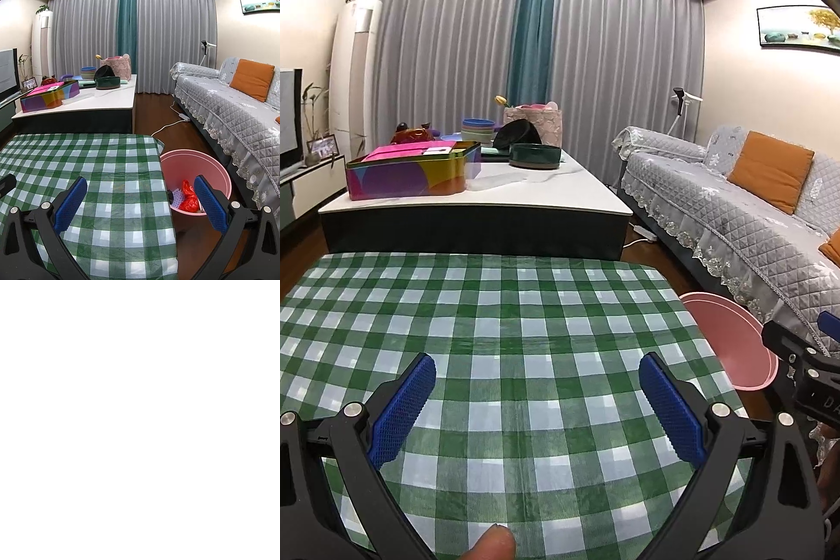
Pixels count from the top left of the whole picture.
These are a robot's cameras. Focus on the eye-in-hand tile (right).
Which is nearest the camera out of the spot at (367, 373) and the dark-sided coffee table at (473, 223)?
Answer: The spot at (367, 373) is closest.
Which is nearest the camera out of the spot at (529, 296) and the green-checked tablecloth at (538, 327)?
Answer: The green-checked tablecloth at (538, 327) is closest.
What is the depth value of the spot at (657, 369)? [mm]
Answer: About 97mm.
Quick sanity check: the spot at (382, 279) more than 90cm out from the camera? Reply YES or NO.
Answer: NO
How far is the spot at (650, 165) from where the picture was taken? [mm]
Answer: The spot at (650, 165) sits about 1350mm away.
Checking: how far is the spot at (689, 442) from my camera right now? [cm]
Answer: Its depth is about 6.4cm.
